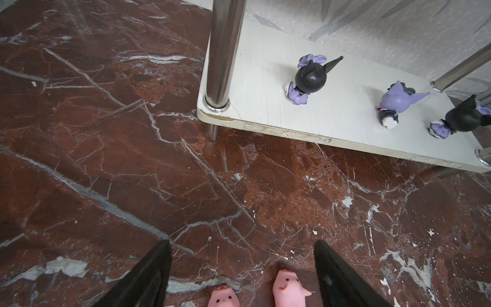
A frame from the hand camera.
If the black-and-lilac figurine @ (311, 77) switched sides relative to the gripper, would it end up on the camera's right?
a: no b: yes
Answer: a
Would a right-to-left scan of this photo reach the lilac-bowed figurine @ (440, 128) before the pink pig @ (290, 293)?
a: no b: yes
Answer: b
If the lilac-bowed figurine @ (440, 128) were pushed directly toward the centre of the photo, which way would it move in the image, right or left?
a: right b: left
Answer: b
Would a student be correct in claiming the camera is closer to the lilac-bowed figurine @ (440, 128) than to the pink pig?
a: no b: yes
Answer: a
Would the lilac-bowed figurine @ (440, 128) need a longer hook than the pink pig to pull it in to the camera?
a: yes b: no
Answer: a
